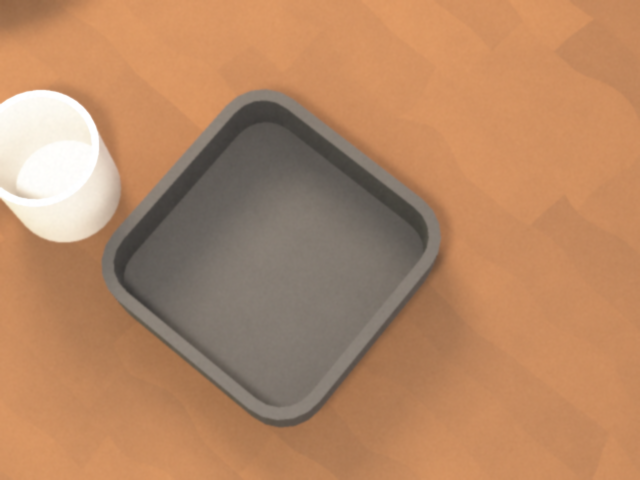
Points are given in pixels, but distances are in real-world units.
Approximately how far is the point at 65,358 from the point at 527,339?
28.2cm

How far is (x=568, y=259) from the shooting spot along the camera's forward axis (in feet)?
2.600

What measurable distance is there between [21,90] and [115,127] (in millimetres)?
66

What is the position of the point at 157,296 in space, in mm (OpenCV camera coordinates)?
(-100, 35, 784)

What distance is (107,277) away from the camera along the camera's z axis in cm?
74.7

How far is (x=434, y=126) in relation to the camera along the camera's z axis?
814 mm

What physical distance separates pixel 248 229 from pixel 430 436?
0.555ft

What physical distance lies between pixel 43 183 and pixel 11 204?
75mm

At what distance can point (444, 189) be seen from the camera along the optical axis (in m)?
0.804

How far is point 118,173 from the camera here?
0.804 m

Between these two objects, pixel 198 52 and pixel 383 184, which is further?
pixel 198 52

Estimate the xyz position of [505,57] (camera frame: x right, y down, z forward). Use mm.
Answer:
(120, -118, 826)

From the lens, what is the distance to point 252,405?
2.389 ft

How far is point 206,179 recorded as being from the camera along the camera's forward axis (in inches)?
31.60

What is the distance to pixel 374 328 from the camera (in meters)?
0.739

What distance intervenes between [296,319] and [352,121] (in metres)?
0.134

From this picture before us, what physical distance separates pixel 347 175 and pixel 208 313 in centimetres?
12.3

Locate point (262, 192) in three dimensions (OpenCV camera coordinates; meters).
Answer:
(-0.036, -0.030, 0.800)

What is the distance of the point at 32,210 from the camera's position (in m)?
0.725
